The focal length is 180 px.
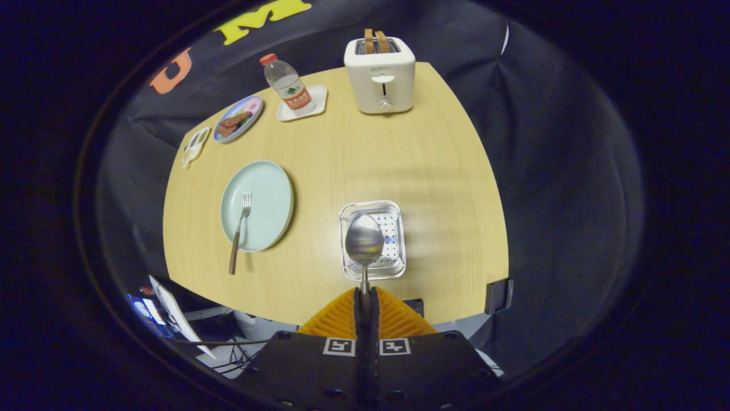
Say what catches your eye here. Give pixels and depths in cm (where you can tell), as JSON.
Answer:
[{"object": "fork", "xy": [234, 255], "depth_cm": 27.9}, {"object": "wire cutlery holder", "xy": [391, 241]}, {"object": "pale green plate", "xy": [268, 194], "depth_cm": 34.6}, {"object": "small patterned plate", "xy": [238, 119], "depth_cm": 38.1}, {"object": "white toaster", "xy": [380, 77], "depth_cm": 23.7}, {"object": "wooden tabletop", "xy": [399, 160], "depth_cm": 34.4}]

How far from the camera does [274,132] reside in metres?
0.390

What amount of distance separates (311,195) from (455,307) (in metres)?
0.374

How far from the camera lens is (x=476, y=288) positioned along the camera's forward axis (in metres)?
0.275

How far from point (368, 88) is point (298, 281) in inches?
17.15

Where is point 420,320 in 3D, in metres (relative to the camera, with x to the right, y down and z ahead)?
(0.029, 0.076, 0.086)

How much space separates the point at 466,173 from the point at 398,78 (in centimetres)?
24.9

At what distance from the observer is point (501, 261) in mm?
282

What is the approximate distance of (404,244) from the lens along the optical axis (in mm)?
294

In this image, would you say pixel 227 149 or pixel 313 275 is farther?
pixel 227 149

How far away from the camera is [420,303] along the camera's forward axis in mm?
268

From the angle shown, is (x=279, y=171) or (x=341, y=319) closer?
(x=341, y=319)

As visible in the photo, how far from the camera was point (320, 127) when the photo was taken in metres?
0.378

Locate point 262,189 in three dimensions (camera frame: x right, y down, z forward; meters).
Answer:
(-0.235, -0.048, 0.350)

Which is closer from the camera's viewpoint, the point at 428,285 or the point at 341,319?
the point at 341,319

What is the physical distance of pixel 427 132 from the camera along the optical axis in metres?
0.354

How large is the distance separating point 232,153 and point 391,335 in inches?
22.74

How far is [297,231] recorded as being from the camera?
0.328 metres
